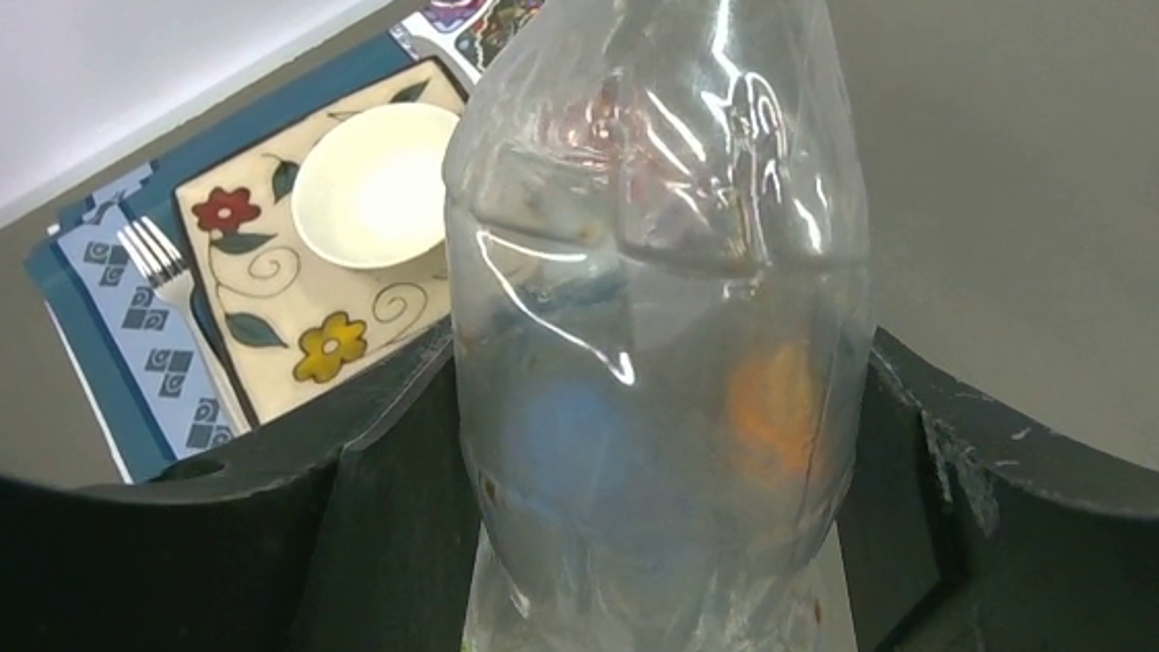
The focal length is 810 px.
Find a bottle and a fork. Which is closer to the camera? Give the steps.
Bottle: pixel (658, 207), depth ≈ 8.4 cm
Fork: pixel (155, 254), depth ≈ 54.6 cm
Comparison: 8.4 < 54.6
Closer: bottle
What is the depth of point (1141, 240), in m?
0.50
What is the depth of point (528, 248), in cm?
8.9
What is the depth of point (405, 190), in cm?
49.8
